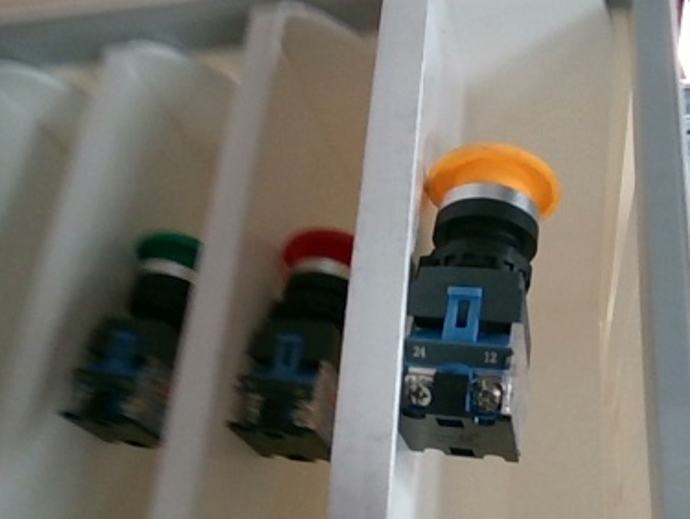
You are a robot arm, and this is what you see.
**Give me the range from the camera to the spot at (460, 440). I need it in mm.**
165 millimeters

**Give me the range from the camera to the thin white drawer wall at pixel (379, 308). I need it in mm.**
144 millimeters

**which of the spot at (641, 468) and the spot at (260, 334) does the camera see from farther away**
the spot at (260, 334)

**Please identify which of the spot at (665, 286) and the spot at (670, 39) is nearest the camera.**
the spot at (665, 286)

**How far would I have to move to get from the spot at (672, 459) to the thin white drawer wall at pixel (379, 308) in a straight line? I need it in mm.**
84 millimeters

